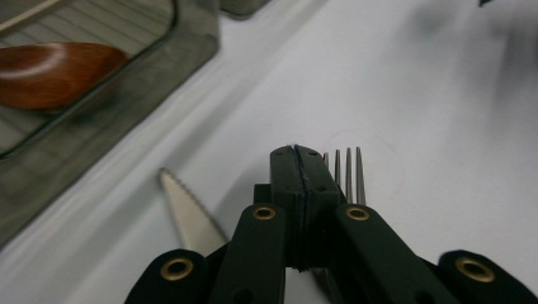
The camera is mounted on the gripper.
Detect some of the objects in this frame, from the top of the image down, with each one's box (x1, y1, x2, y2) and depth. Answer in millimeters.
- metal fork: [324, 147, 367, 205], 124 mm
- serrated knife: [160, 168, 227, 256], 104 mm

